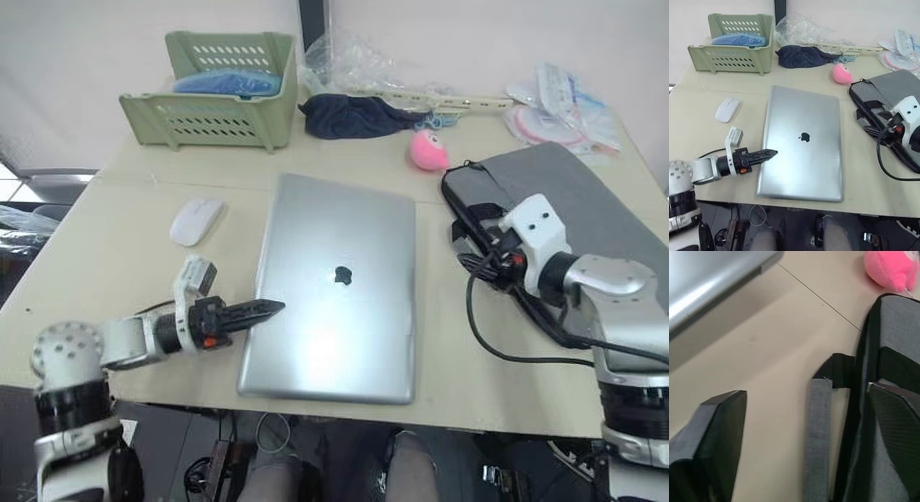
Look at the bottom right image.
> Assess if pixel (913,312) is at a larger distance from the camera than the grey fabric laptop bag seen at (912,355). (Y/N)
Y
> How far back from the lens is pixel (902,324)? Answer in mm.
224
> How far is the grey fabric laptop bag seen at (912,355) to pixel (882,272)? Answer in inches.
5.3
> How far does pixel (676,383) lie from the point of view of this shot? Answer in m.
0.159
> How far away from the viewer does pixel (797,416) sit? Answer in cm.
18.0
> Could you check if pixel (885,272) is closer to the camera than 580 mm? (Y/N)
Y
